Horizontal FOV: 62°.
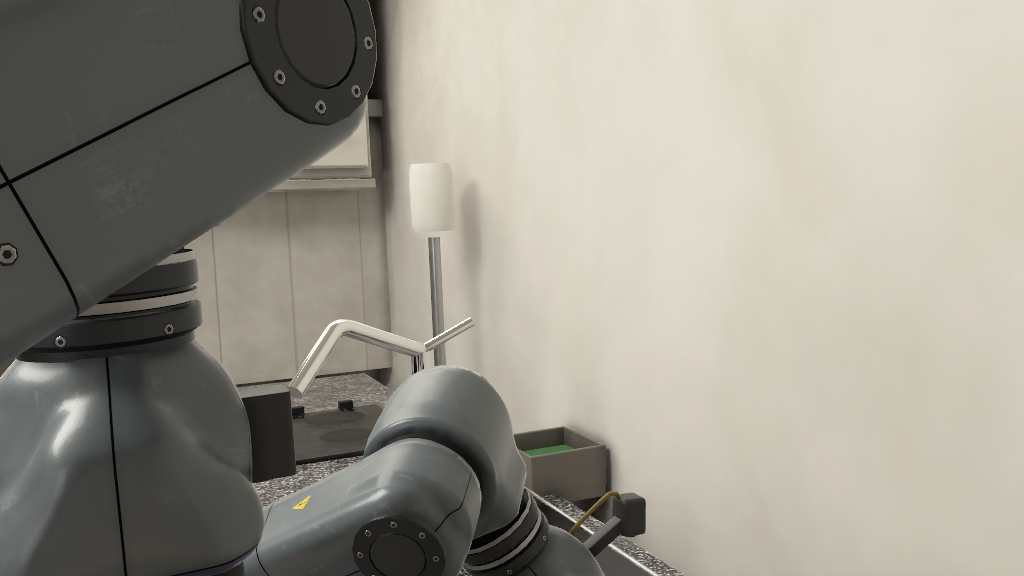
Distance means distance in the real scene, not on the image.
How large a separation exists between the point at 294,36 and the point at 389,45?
243.8 cm

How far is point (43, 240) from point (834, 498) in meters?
0.985

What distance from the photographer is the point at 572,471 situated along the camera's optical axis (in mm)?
1447

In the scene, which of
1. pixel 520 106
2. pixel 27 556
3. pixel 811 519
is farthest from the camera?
pixel 520 106

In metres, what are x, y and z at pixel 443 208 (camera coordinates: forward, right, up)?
(1.884, -0.152, 0.176)

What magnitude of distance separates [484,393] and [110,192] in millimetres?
360

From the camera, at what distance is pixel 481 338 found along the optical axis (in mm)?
2008

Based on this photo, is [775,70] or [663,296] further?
[663,296]

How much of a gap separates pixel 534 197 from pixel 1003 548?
3.501 ft

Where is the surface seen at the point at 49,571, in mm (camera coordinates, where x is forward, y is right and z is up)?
(230, -125, -77)

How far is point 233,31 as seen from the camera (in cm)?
19.8

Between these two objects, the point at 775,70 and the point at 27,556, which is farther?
the point at 775,70

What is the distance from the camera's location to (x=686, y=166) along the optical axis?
121.2 centimetres

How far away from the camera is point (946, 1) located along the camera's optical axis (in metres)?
0.810

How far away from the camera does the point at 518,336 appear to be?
1.806 meters

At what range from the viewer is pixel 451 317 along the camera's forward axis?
7.202ft

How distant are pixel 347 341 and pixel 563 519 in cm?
167.2

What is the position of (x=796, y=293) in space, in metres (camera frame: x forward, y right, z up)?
(1.025, 0.343, -0.007)

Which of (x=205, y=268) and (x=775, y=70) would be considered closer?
(x=775, y=70)

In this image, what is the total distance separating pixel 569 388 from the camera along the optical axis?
1.602 metres

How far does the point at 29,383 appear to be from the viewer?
0.254 m

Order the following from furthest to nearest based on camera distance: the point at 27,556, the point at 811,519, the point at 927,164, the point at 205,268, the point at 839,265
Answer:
1. the point at 205,268
2. the point at 811,519
3. the point at 839,265
4. the point at 927,164
5. the point at 27,556

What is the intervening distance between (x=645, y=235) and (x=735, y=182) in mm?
232
